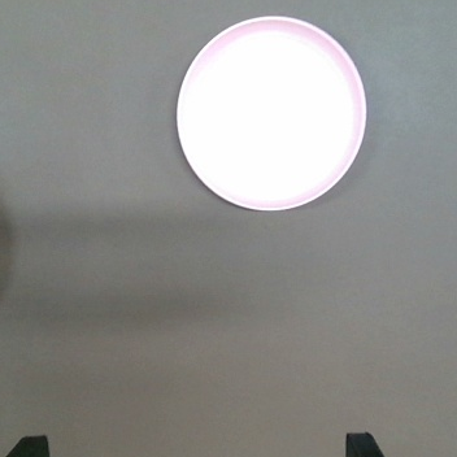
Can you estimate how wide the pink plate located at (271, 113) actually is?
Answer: about 19.7 centimetres
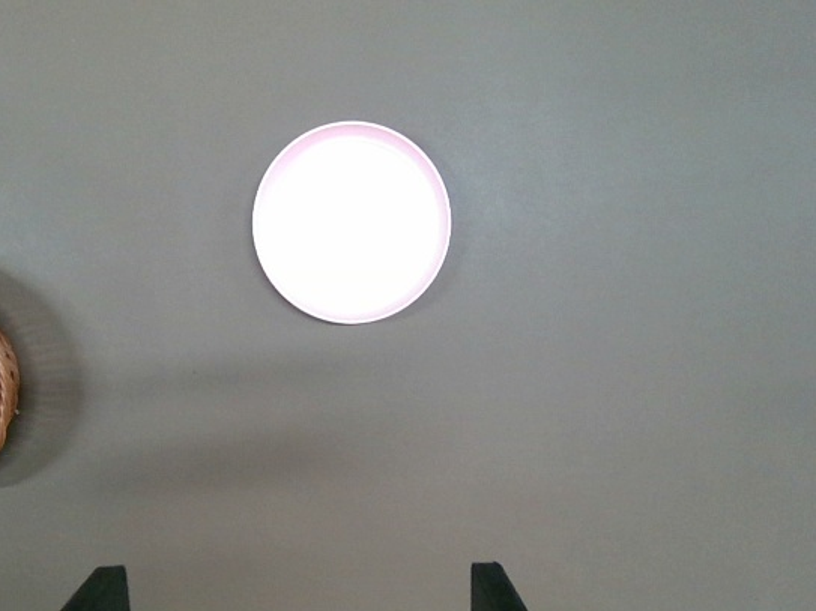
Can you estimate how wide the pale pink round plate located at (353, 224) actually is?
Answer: about 19.7 centimetres
